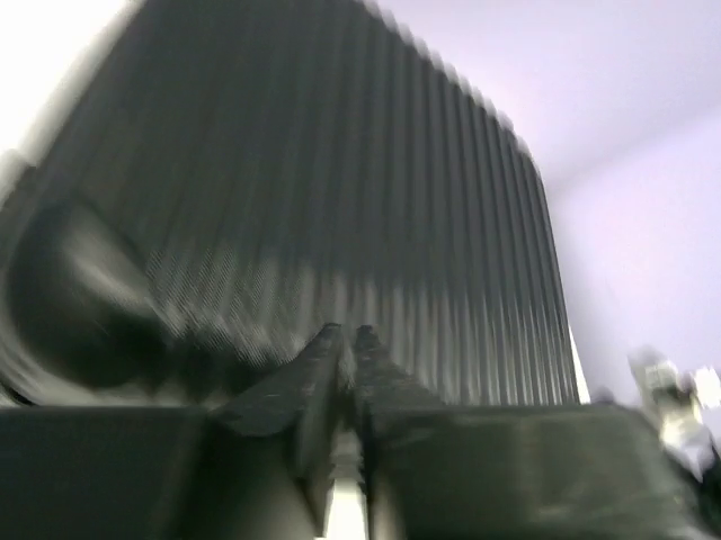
[request] Range to the surface at column 365, row 177?
[reply] 12.3 in
[request] Seen from the camera, which is farther off, the ribbed luggage at column 339, row 190 or the surface at column 513, row 503?
[reply] the ribbed luggage at column 339, row 190
[request] How far is the surface at column 532, row 384 from me, looking through this camera?
[reply] 13.1 in
[request] Is the surface at column 606, row 78 nearer than 10 in to the camera or not? True or false?
[reply] false
